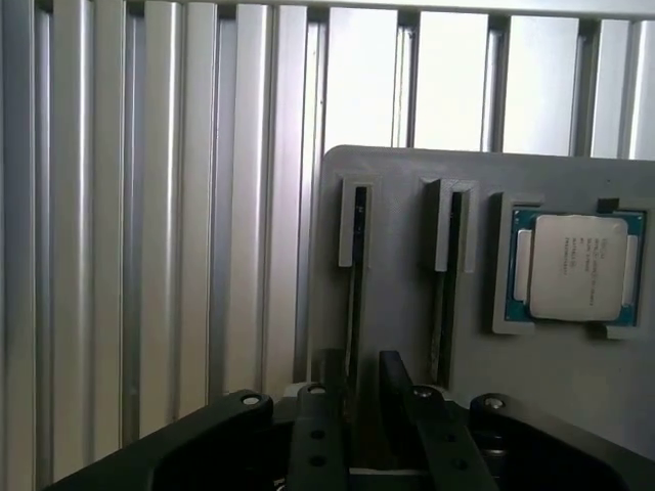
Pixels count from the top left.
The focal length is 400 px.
Quick one: depth of the surface at (29, 83)? Report lengths in cm. Number only.

18.0

How far from the camera would you say the ram at (360, 220) is? Report lengths in cm. Number only.

15.9

Kindly provide the distance between the surface at (481, 386) and the processor chip at (577, 265). Report lengths in cm. Number only.

6.5

Estimate the distance between the camera and the processor chip at (577, 265). Report lengths in cm. Number only.

16.0

The grey holder at (399, 204) from the surface at (72, 157), distance? Report lengths in cm. Number only.

14.9

Range to the grey holder at (399, 204)? Report lengths in cm. Number only.

17.4

Depth to the surface at (566, 304), please. Report lengths in cm. Number only.

16.1

